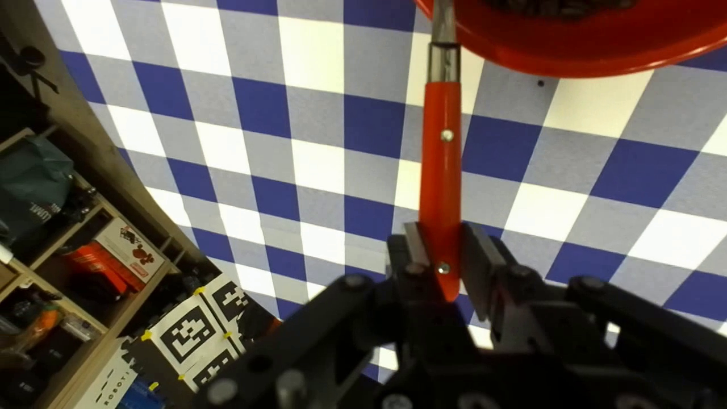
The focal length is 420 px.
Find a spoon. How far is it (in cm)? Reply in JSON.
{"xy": [441, 170], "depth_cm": 16.0}
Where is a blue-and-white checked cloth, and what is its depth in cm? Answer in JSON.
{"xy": [317, 131], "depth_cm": 29.6}
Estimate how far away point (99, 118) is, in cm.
35.8
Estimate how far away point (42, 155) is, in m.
1.54
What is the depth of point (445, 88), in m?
0.16
